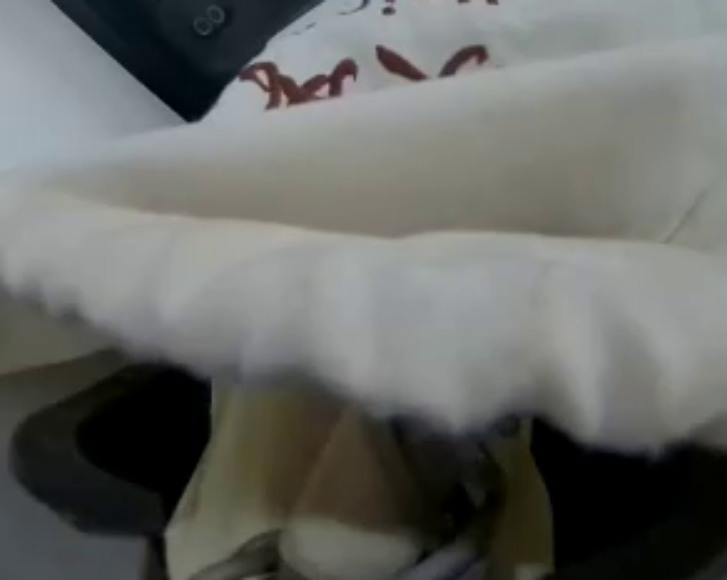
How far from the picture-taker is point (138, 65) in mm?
384

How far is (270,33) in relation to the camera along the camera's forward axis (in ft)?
1.113

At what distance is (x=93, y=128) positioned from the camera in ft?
1.010

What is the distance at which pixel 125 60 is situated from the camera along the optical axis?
1.242ft

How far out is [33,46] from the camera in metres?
0.245

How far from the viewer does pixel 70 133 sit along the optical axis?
28.8cm

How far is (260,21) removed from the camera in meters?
0.326

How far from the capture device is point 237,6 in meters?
0.311

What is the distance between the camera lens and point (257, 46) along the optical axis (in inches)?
14.00

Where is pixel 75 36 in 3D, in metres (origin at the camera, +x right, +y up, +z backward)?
(-0.317, 0.243, -0.279)
